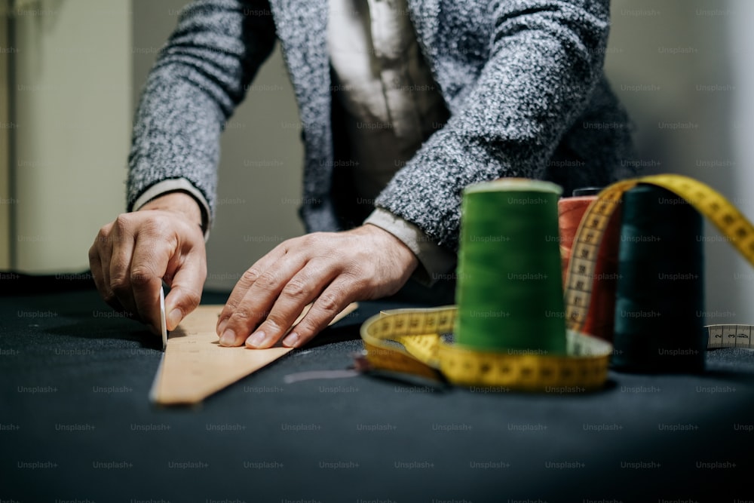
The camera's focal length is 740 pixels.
the dark teal thread spool at <660, 284> grasp width (mm)	58
the wooden ruler width estimate (mm)	58
the red thread spool at <603, 264> len (mm)	113
max dimension of the dark teal thread spool at <660, 284> (mm)	125
the red thread spool at <603, 264> distance from lens (mm)	534
